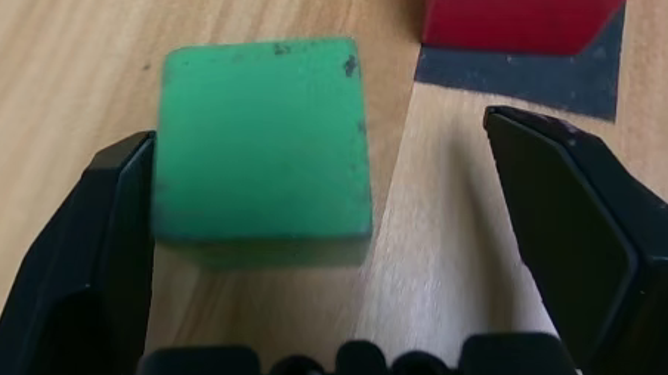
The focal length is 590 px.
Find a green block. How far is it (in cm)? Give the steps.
Location: (263, 146)
Edge pixels: (154, 156), (366, 151)
Apparent span = √((366 − 154)² + (156 − 151)²) = 212 px
Real span ≈ 4.1 cm
Distance from the camera = focal length × real span / apparent span = 590 × 4.1 / 212 = 11.4 cm
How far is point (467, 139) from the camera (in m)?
0.148
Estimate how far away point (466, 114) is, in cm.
15.0
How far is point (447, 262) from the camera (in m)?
0.137
